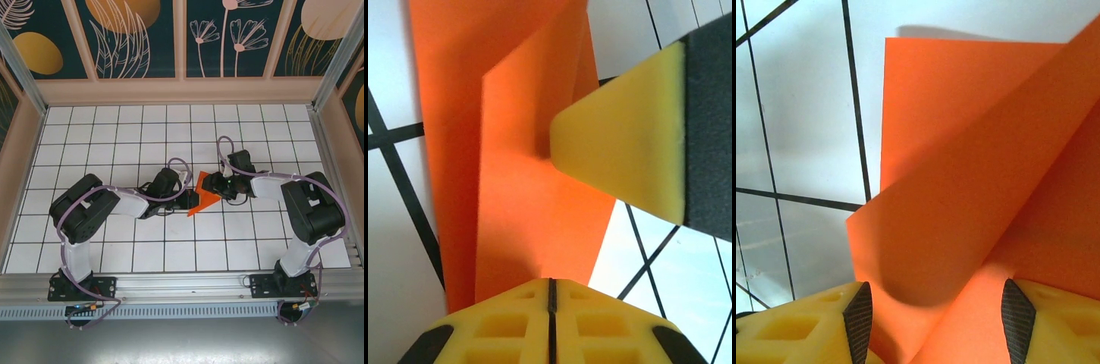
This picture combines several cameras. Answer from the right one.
**Question:** What two moves in the plane perpendicular to the gripper's axis would put the TCP in line with the sheet @ (993, 167)?
A: right 0.5 in and up 1.6 in
B: right 0.5 in and down 1.6 in
**Answer:** A

**Question:** Could you estimate how far the sheet @ (993, 167) is from the camera?
A: 0.4 in
B: 3.1 in
C: 1.6 in
D: 0.8 in
**Answer:** B

